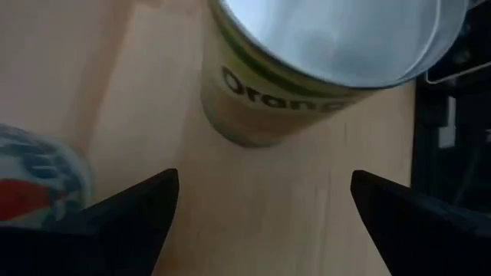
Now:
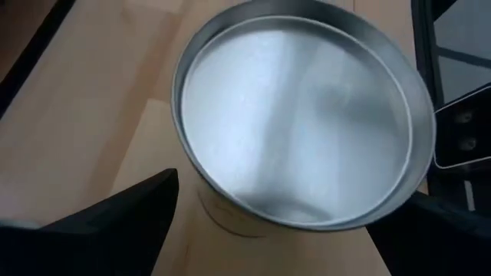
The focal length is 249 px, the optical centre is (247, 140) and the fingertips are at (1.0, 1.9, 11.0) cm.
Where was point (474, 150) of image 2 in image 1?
[467, 62]
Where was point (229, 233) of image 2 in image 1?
[232, 142]
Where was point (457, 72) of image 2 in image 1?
out of view
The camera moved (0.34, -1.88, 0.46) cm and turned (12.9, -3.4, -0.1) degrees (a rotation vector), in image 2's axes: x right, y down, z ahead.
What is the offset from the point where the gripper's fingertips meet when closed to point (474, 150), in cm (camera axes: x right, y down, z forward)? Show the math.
Same point in image 1: (467, 62)
Lens distortion: small
Without the rotation = (467, 62) rotated by (-12.9, 3.4, 0.1) degrees = (484, 118)
Shift in y = 118 - 150 = -32 px
Pixels from centre = 118 - 140 = -22 px
Depth = (focal length * move down - pixels from centre * move ahead) / shift = (249 * (-1.88) - (-22) * 0.46) / (-32) = (-468.12 - (-10.12)) / (-32) = -458 / (-32) = 14.3 cm
Right of the camera: about 13.2 cm
Down from the camera: about 0.6 cm
From the fingertips = (right, down, depth) - fingertips = (13.2, 0.6, 14.3) - (1.0, 1.9, 11.0) = (12.2, -1.3, 3.3) cm
Is that point where the fingertips would close? no
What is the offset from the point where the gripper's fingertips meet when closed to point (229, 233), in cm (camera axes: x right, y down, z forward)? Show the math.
Same point in image 1: (232, 142)
Lens distortion: small
Without the rotation = (232, 142) rotated by (-12.9, 3.4, 0.1) degrees = (247, 199)
Shift in y = 199 - 233 = -34 px
Pixels from centre = 199 - 140 = 59 px
Depth = (focal length * move down - pixels from centre * move ahead) / shift = (249 * (-1.88) - 59 * 0.46) / (-34) = (-468.12 - 27.14) / (-34) = -495.26 / (-34) = 14.6 cm
Right of the camera = (x - centre x) * depth / focal length = (229 - 247) * 14.6 / 249 = -1.1 cm
Down from the camera = (y - centre y) * depth / focal length = (233 - 140) * 14.6 / 249 = 5.5 cm
From the fingertips = (right, down, depth) - fingertips = (-1.1, 5.5, 14.6) - (1.0, 1.9, 11.0) = (-2.1, 3.6, 3.6) cm
Is that point where the fingertips would close? no
